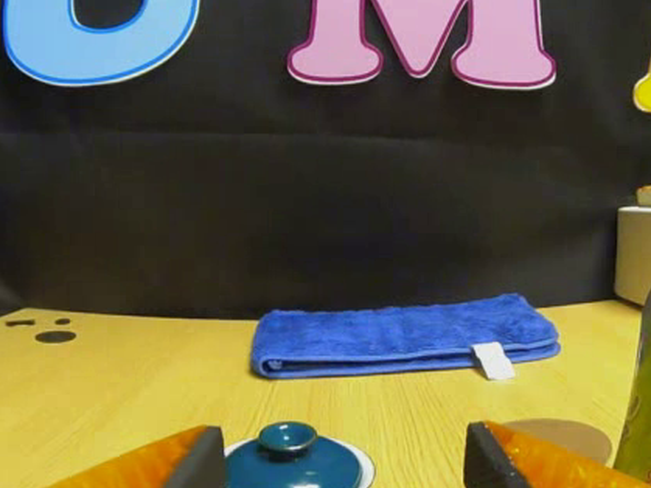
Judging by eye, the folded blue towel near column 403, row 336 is 540 mm from the camera.
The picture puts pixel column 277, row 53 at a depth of 573 mm.
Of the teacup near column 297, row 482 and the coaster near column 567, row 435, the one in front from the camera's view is the teacup.
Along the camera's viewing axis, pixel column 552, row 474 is 107 mm out.
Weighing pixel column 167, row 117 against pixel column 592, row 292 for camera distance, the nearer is pixel column 167, row 117.
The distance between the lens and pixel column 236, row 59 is 572 mm.
